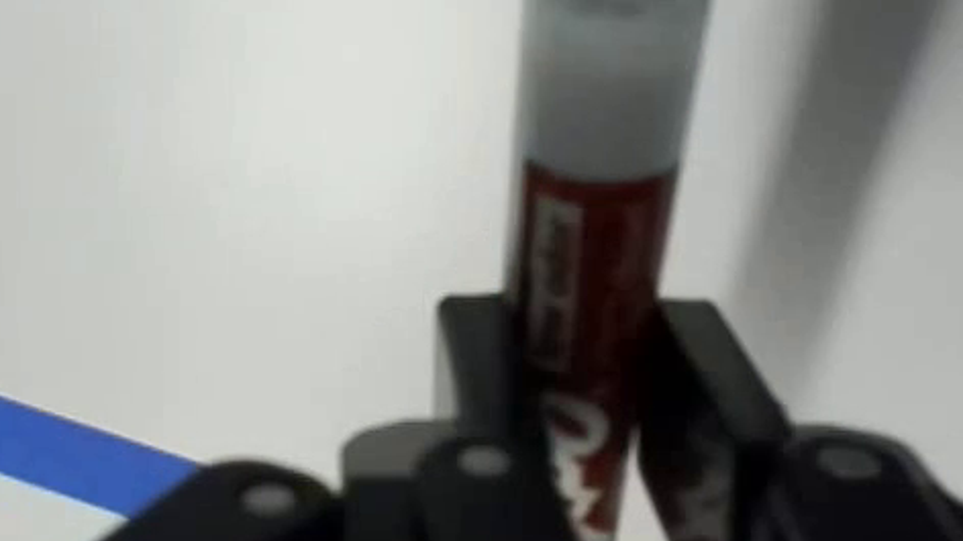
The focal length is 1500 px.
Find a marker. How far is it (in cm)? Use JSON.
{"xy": [600, 233], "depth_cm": 15.4}
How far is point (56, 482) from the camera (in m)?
0.345
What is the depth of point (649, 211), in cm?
15.4
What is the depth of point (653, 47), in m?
0.143
